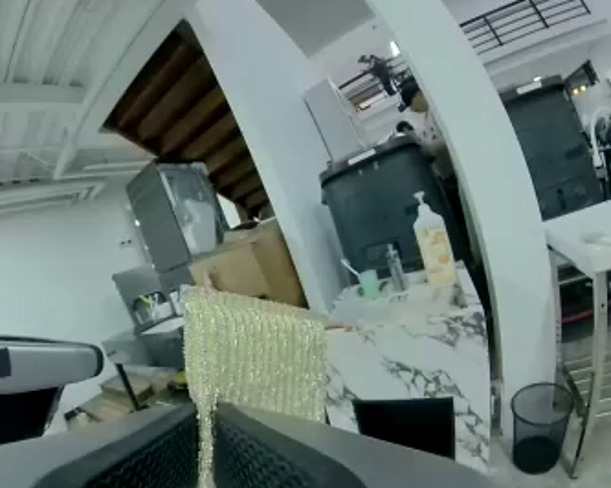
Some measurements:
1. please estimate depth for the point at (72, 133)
183.3 centimetres
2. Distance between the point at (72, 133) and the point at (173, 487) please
287.8 centimetres
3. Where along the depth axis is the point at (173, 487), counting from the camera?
7.1 centimetres
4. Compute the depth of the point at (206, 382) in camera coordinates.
10.2 centimetres
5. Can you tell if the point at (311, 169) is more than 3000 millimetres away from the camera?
No
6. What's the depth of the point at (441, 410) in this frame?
66.3 centimetres
